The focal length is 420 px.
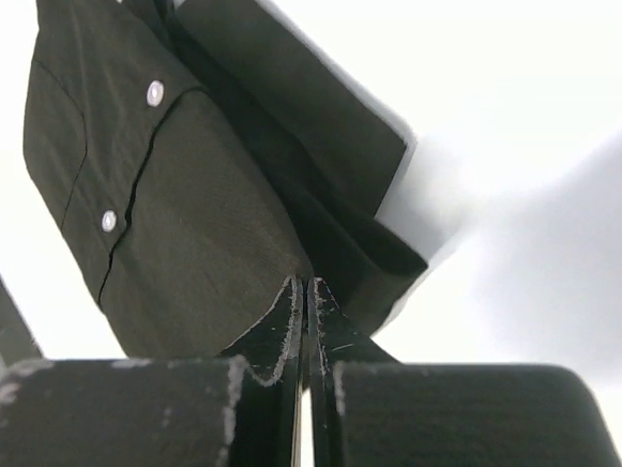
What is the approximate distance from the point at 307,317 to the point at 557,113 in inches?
5.47

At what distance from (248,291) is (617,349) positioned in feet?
0.532

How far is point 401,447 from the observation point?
3.0cm

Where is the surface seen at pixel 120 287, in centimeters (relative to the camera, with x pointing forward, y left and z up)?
(28.7, 13.3, -3.7)

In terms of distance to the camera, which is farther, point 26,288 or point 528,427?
point 26,288

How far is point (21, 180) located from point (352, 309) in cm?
41.1

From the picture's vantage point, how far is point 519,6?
17.2 centimetres

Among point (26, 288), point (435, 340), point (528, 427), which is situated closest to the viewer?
point (528, 427)

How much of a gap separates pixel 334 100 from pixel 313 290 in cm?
12.4

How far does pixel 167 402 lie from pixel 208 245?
192 millimetres

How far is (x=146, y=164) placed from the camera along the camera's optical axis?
0.246m

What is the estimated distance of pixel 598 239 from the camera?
169 mm

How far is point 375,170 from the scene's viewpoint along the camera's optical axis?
0.210 m

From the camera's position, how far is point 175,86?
0.716 ft

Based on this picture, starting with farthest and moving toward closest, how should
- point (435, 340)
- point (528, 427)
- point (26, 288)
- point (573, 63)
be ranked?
point (26, 288), point (435, 340), point (573, 63), point (528, 427)

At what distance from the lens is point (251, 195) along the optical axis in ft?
0.633

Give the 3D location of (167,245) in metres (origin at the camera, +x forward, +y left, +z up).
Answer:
(0.244, 0.085, -0.007)

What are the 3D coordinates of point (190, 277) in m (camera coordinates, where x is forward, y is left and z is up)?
(0.234, 0.069, -0.025)

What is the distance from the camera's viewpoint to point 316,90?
221mm

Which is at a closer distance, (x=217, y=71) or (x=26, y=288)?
(x=217, y=71)

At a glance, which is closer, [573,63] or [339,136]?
[573,63]

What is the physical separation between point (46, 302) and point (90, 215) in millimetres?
220

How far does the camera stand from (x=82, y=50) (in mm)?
269
